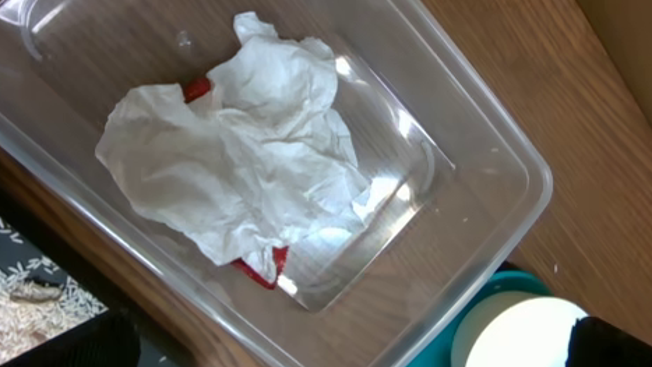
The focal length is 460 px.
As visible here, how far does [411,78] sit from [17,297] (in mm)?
293

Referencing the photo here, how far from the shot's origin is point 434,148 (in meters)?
0.347

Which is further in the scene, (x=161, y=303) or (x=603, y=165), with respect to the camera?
(x=603, y=165)

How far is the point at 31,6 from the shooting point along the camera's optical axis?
0.285 metres

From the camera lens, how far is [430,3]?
33.3cm

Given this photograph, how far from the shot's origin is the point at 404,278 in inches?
14.05

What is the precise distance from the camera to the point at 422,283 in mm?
360

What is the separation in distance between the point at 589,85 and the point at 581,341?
34.8 cm

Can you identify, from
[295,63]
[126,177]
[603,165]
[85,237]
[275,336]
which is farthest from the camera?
[603,165]

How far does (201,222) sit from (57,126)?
123mm

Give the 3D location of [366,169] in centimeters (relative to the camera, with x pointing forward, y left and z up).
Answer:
(34.0, -3.1, 1.1)

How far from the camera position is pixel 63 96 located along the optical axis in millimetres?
294

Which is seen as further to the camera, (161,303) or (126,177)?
(161,303)

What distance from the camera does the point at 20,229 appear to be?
29.4cm

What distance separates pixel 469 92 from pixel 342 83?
106 millimetres

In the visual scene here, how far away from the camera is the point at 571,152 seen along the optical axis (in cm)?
37.3

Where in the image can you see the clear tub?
(520, 173)

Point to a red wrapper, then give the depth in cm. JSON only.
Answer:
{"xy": [197, 88], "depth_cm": 28.0}

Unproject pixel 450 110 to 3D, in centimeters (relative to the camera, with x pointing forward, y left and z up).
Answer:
(29.5, -8.2, 4.8)
